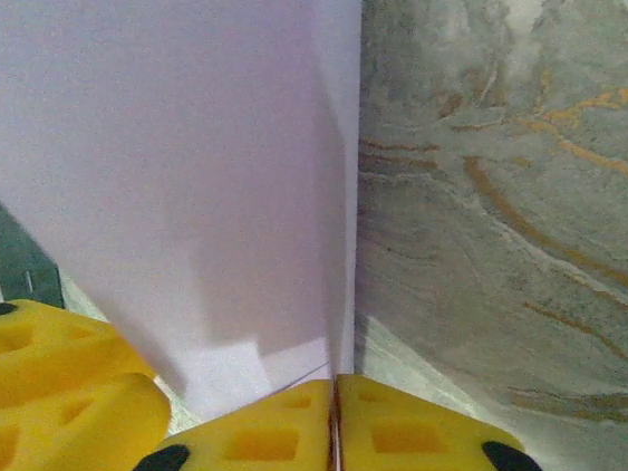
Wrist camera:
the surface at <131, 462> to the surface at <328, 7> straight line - 0.10 meters.
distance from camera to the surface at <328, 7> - 0.09 meters.
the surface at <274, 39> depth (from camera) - 0.09 meters.
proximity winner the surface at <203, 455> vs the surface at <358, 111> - The surface at <203, 455>.
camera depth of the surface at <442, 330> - 0.10 meters.
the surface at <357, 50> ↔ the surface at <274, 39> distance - 0.02 meters.
